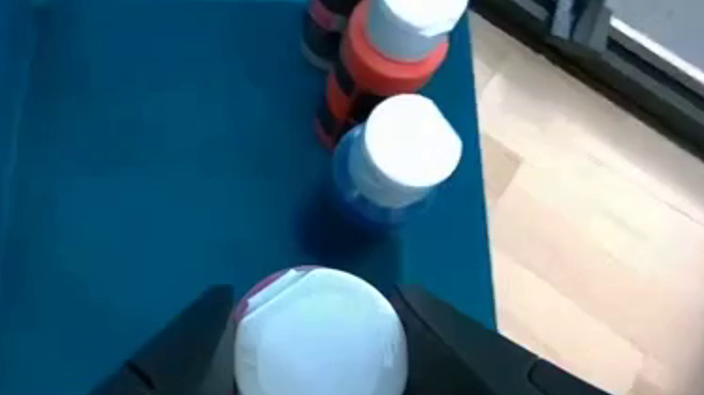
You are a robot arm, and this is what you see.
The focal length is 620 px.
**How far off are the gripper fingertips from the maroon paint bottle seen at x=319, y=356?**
0.7 inches.

